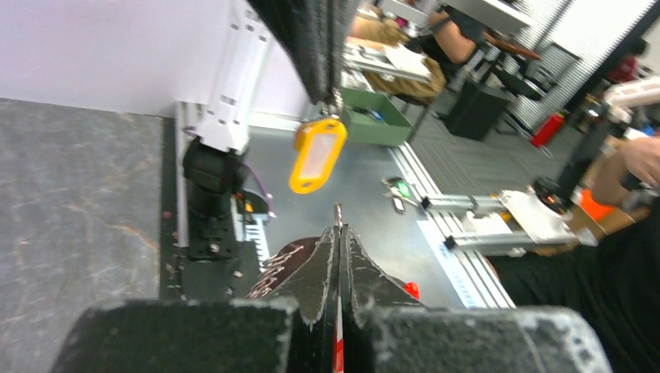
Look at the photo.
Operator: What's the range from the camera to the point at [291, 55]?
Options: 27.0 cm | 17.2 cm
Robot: 17.2 cm
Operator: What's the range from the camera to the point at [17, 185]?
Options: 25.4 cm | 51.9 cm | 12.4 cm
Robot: 51.9 cm
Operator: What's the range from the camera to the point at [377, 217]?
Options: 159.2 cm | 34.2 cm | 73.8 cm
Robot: 73.8 cm
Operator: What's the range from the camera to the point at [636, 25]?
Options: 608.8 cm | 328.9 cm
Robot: 328.9 cm
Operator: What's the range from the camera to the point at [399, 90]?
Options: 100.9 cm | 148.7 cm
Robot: 148.7 cm
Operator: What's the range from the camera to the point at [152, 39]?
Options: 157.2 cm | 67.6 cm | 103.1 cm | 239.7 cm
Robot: 67.6 cm
